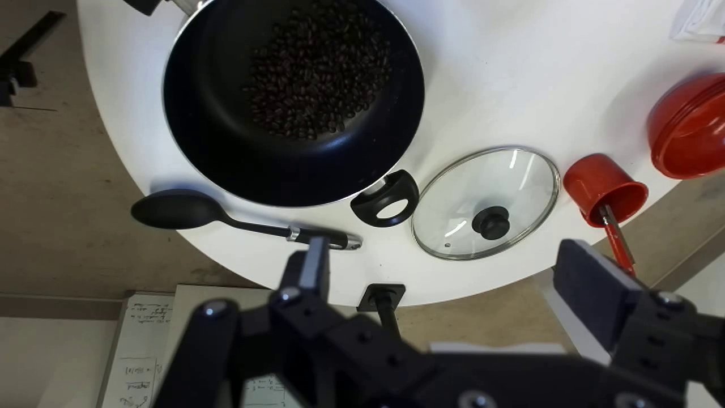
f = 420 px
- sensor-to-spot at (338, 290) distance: 32.1 inches.
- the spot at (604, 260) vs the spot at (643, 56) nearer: The spot at (604, 260).
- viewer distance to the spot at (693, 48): 21.3 inches.
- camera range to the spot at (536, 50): 20.2 inches.
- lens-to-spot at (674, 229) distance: 91.1 inches.
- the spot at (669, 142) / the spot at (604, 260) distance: 22.1 inches.
